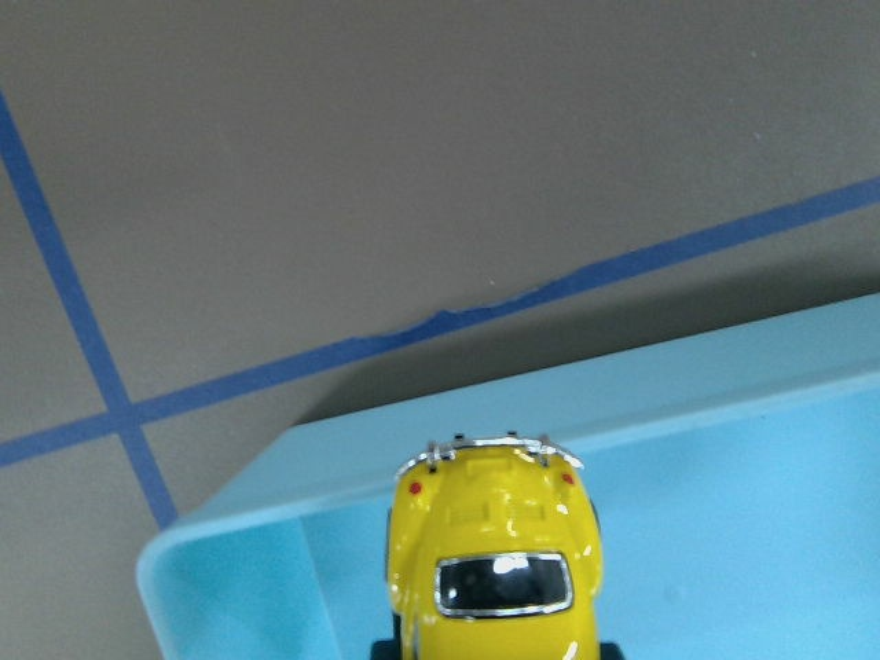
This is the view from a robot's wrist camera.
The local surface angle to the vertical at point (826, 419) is 89°.
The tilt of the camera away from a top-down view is 11°.
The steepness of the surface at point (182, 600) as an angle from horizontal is 84°.
